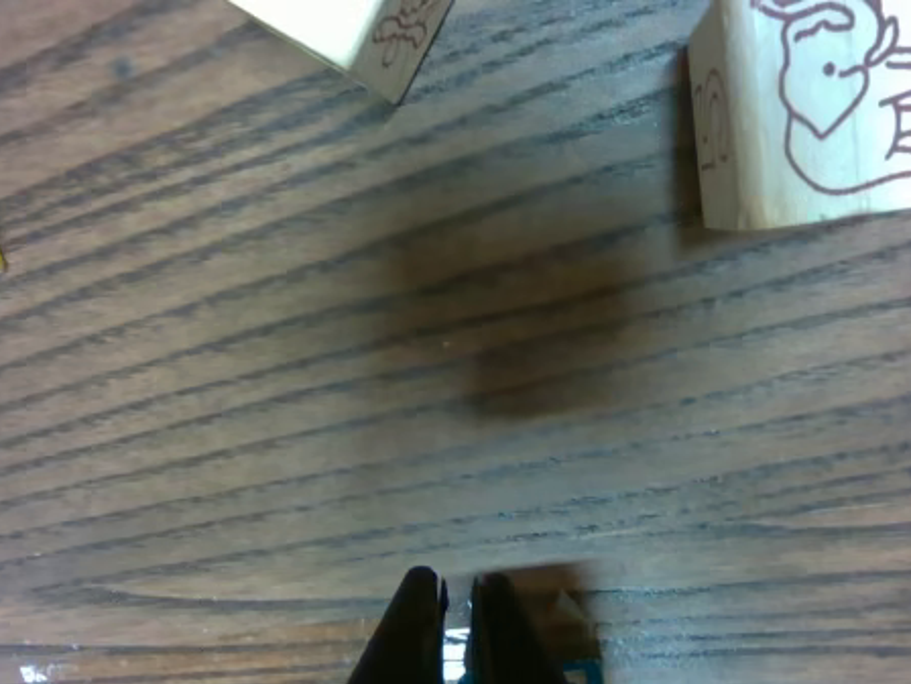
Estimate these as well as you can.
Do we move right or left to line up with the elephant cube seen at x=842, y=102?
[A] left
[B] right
[B] right
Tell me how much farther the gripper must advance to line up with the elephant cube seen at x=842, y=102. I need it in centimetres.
1.4 cm
